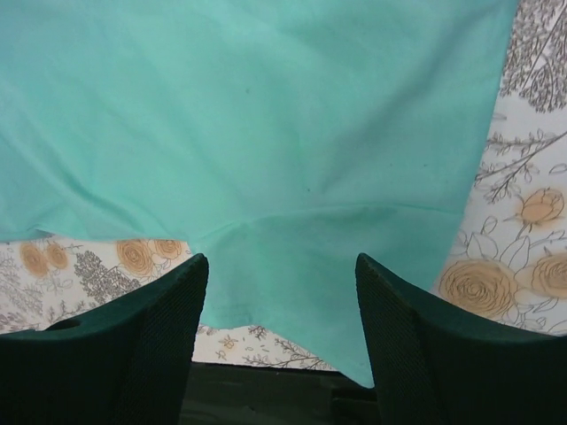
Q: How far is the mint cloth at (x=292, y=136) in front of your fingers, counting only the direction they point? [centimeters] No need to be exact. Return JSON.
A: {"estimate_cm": 9}
